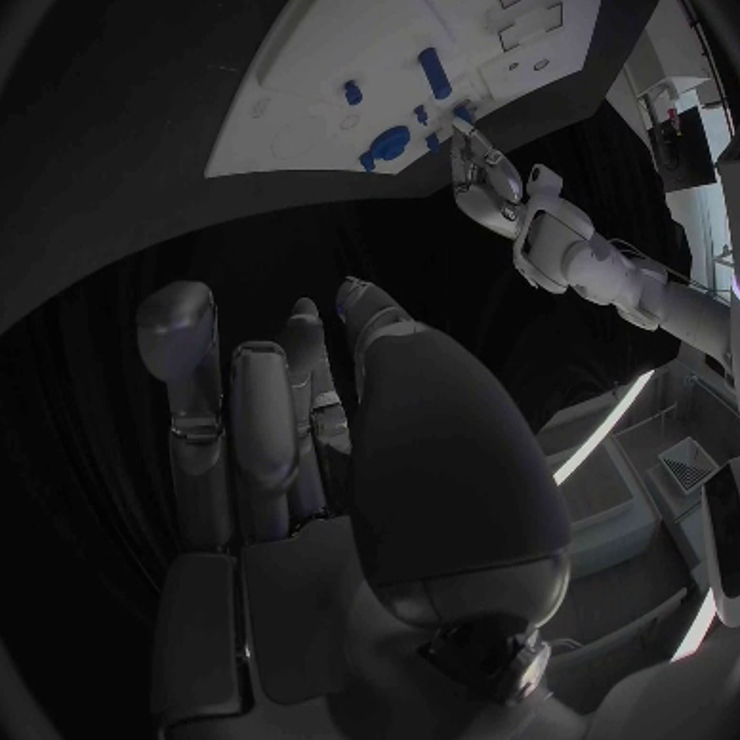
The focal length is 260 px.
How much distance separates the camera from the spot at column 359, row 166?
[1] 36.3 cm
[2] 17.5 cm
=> [1] 36.3 cm
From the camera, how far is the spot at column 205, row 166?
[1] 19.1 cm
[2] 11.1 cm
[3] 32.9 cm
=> [1] 19.1 cm
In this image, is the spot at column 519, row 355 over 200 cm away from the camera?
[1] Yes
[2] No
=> [2] No
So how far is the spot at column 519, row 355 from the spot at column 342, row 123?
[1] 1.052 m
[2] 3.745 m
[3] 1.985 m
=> [1] 1.052 m
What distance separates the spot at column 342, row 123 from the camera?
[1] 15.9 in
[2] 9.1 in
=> [2] 9.1 in
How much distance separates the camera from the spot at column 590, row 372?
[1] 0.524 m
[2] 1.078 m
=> [2] 1.078 m
